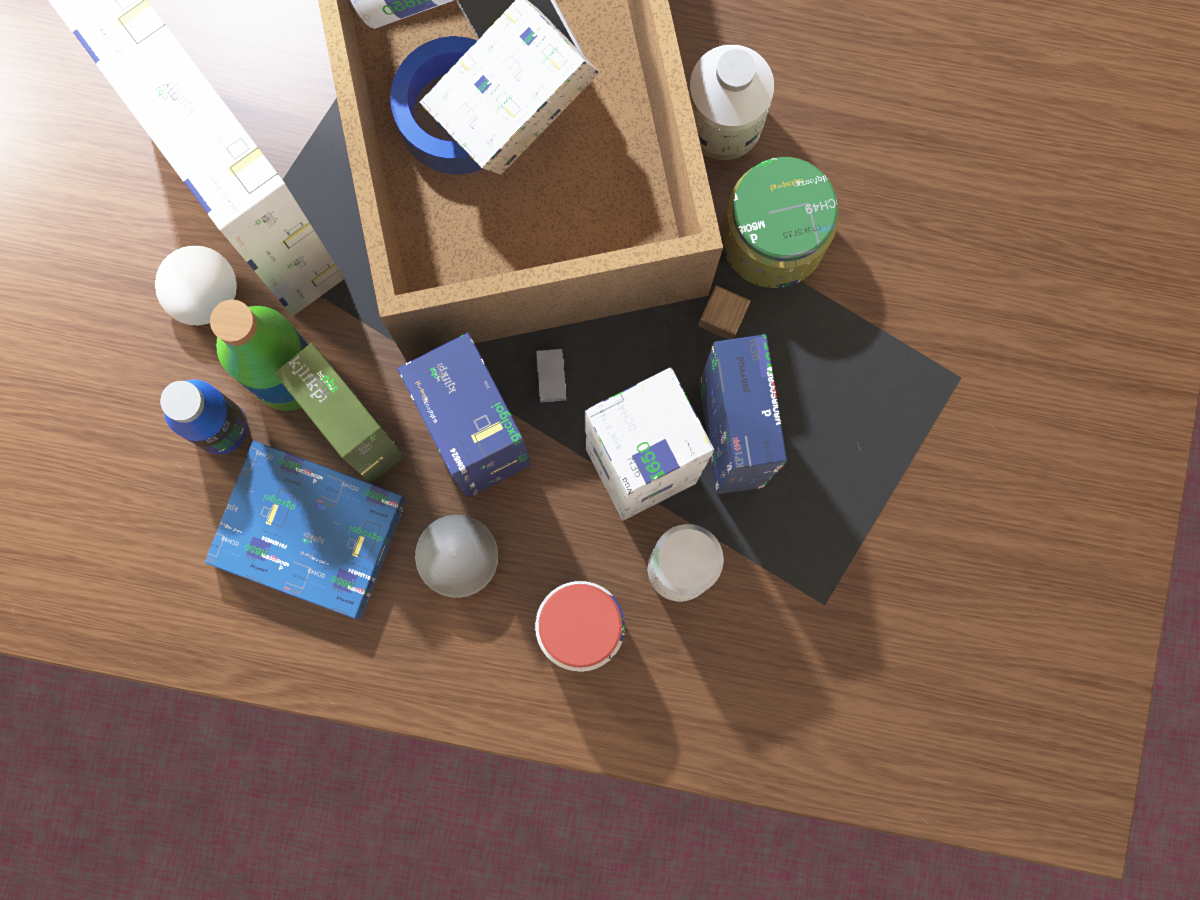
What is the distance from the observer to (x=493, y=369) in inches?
58.05

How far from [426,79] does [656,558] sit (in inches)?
18.45

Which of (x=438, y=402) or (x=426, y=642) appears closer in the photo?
(x=438, y=402)

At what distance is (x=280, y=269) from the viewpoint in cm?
134.8

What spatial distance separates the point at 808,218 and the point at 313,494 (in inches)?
17.81

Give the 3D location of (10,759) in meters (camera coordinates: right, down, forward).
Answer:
(-0.763, 0.401, 2.284)

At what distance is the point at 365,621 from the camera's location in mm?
1448

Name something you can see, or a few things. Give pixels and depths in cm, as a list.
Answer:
- bottle (204, 416): 134.9 cm

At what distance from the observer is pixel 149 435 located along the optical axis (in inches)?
57.74

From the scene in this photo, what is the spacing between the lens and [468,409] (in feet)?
4.258

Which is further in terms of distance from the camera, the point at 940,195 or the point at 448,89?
the point at 940,195

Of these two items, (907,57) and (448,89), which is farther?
(907,57)

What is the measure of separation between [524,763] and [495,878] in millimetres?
150

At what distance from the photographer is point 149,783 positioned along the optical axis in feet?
7.483

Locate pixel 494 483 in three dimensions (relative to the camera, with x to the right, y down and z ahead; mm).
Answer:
(-87, 28, 1456)

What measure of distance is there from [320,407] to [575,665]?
0.890 ft

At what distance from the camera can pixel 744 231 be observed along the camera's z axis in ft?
4.553

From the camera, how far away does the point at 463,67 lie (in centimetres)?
136.0
